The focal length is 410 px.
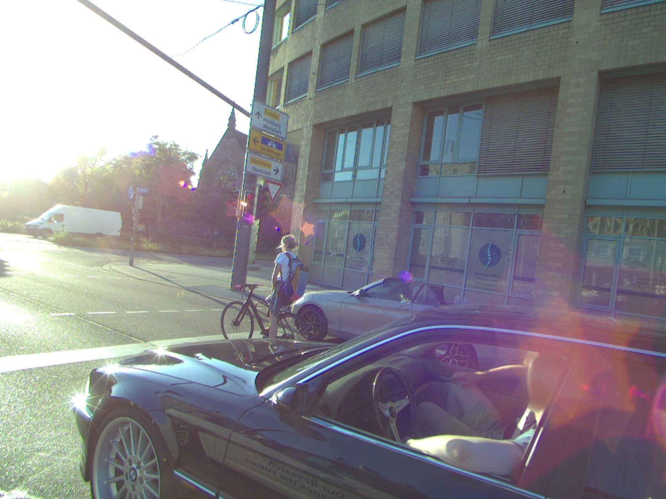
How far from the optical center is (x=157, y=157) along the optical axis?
49.1m

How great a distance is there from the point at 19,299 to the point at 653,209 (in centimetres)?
1436

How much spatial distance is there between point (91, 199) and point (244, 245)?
28021mm

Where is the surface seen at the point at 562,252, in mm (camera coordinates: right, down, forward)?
(6103, 78, 10840)

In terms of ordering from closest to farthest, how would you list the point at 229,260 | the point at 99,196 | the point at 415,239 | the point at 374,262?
the point at 415,239
the point at 374,262
the point at 229,260
the point at 99,196

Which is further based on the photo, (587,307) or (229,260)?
(229,260)

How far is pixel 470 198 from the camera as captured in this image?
42.9ft

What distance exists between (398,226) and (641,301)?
7174 mm

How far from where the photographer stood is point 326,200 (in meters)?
18.0

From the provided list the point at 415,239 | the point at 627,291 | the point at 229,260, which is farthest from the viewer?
the point at 229,260

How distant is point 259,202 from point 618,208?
17.2m

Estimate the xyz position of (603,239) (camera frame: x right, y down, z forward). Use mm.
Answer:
(7266, -251, 10963)

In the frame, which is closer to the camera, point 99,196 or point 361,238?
point 361,238

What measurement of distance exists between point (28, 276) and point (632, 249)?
52.7 feet

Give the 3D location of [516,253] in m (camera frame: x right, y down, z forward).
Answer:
(5.52, 0.10, 12.29)

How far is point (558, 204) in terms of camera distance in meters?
11.0

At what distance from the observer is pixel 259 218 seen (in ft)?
76.8

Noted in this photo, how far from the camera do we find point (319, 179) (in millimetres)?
18832

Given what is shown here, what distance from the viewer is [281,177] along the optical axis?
14.2m

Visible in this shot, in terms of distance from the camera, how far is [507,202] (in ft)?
40.5

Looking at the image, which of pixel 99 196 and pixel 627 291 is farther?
pixel 99 196

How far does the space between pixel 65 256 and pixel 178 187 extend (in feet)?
112

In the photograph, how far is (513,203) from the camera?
1221 centimetres
